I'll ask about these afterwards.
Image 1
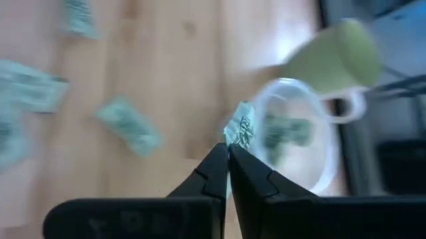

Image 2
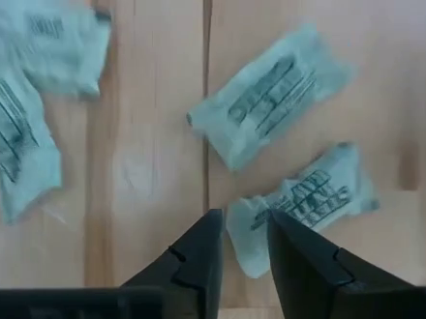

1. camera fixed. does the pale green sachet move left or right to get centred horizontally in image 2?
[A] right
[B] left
B
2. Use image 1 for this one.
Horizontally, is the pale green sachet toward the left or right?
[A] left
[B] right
A
